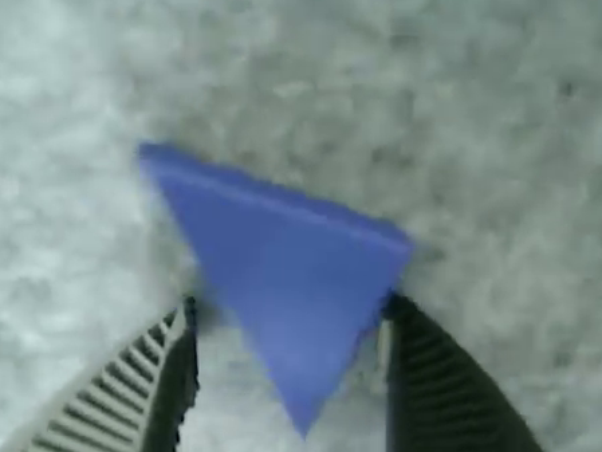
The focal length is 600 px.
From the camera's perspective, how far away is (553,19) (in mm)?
88

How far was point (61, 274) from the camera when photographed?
102 mm

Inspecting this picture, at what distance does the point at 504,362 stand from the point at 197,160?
0.239ft

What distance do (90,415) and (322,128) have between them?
5.5 centimetres

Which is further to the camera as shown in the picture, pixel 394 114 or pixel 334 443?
pixel 334 443

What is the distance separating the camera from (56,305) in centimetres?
10.5

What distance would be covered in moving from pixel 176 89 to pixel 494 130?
0.159 ft

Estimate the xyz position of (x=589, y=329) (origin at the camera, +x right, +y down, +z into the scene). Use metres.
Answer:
(0.055, 0.020, 0.119)

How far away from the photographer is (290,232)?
98 mm

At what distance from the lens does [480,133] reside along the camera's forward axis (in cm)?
9.6

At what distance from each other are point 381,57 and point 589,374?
0.080m

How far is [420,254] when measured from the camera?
0.106 m

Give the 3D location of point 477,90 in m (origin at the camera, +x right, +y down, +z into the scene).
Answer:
(0.026, -0.020, 0.092)

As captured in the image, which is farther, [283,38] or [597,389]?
[597,389]

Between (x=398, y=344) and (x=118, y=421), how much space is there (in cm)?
4.9

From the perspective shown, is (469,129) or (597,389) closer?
(469,129)

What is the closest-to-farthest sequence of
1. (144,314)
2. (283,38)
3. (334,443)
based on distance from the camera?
(283,38)
(144,314)
(334,443)

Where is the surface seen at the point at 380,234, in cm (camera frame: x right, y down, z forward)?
(1.3, 0.1, 9.9)

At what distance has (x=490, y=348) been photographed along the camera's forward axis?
0.119 metres

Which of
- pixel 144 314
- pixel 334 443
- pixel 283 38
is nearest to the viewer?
pixel 283 38

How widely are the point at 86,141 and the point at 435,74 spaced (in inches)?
2.07

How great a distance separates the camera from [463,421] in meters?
0.091

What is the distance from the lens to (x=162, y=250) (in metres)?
0.101
